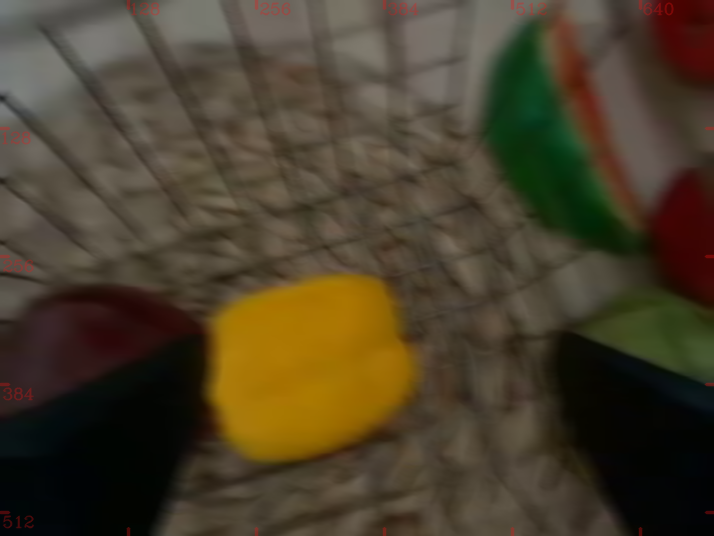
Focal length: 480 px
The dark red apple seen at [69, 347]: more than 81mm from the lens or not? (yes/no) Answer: yes
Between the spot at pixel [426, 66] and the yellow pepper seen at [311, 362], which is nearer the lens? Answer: the yellow pepper seen at [311, 362]
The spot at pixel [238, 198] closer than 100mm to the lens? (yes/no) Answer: no
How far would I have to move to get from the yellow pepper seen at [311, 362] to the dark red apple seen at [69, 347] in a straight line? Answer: 98mm
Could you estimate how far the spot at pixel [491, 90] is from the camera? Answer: 271mm
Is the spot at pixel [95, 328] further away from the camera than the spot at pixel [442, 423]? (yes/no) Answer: no
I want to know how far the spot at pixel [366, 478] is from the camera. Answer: 230mm
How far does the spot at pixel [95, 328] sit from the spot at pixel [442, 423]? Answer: 163mm
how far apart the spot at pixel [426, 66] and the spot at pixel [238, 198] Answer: 138mm
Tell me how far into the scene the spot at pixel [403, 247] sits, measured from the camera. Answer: 258mm
